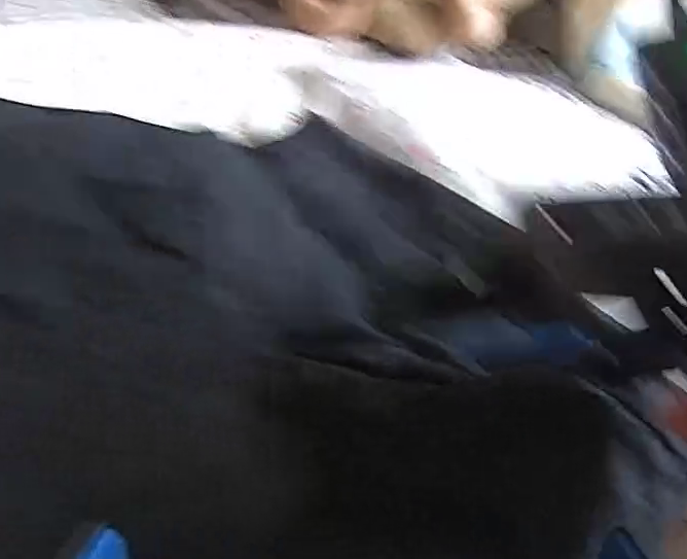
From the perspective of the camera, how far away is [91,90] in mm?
538

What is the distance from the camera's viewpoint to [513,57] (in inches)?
31.23

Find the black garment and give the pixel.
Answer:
[201, 373]

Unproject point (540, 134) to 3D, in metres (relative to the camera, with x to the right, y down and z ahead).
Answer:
(0.204, -0.157, 0.637)

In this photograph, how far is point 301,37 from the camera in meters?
0.684

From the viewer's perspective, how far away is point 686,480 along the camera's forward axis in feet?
0.729

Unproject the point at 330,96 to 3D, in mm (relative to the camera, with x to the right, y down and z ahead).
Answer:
(-14, -181, 610)

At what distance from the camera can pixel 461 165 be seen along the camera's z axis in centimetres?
54.4

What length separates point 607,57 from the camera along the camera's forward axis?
711mm

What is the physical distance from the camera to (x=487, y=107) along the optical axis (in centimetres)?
65.4

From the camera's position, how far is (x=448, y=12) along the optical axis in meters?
0.643
